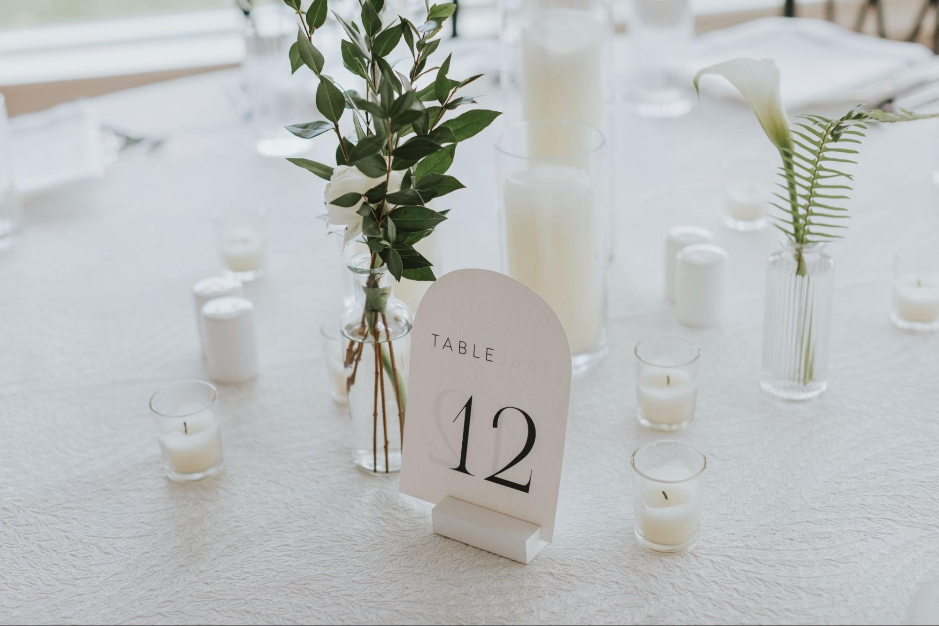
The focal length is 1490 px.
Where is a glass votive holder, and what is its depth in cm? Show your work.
Pixel: (668, 495)
Edges: (667, 551), (669, 440)
Size in the image = √((669 - 667)² + (551 - 440)²) = 111 px
Physical size ≈ 6.5 cm
Depth = focal length · physical size / size in the image = 1490 · 6.5 / 111 = 87.3 cm
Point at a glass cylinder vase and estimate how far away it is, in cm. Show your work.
Pixel: (558, 223)
Edges: (539, 122), (586, 368)
Size in the image = √((586 - 539)² + (368 - 122)²) = 250 px
Physical size ≈ 17.3 cm
Depth = focal length · physical size / size in the image = 1490 · 17.3 / 250 = 103.1 cm
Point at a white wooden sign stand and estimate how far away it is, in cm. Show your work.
Pixel: (487, 413)
Edges: (479, 269), (493, 551)
Size in the image = √((493 - 479)² + (551 - 269)²) = 282 px
Physical size ≈ 16.6 cm
Depth = focal length · physical size / size in the image = 1490 · 16.6 / 282 = 87.7 cm
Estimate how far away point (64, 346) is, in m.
1.14
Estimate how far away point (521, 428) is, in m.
0.87
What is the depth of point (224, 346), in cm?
106.8
